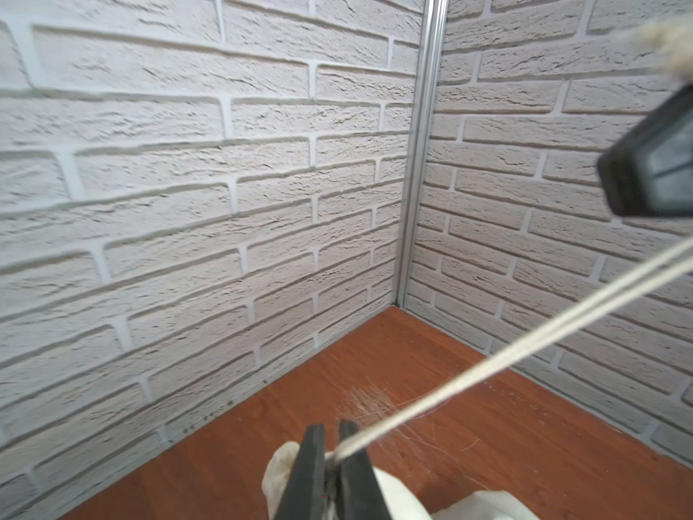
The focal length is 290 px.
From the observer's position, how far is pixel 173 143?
0.336m

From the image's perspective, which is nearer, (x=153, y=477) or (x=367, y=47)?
(x=153, y=477)

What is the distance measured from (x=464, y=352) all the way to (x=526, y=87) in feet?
1.494

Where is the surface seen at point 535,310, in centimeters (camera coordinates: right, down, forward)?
(35.7, 9.1, 57.1)

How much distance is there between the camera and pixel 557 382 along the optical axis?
1.898 ft

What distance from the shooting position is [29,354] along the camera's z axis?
29.3 cm

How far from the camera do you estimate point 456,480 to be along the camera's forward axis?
15.52 inches

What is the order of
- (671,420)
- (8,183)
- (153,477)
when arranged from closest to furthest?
(8,183) < (153,477) < (671,420)

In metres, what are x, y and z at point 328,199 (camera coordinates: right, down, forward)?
(-0.034, -0.103, 0.546)

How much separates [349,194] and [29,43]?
1.443 ft

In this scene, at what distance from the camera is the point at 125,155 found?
1.002 feet

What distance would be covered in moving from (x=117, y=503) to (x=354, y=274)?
1.689 feet

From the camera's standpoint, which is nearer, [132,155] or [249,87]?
[132,155]

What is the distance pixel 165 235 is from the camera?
14.09 inches

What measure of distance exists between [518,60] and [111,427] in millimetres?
790

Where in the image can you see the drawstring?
(553, 334)

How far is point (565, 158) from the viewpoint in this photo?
0.479 meters

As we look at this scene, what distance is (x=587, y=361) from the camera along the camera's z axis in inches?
21.06
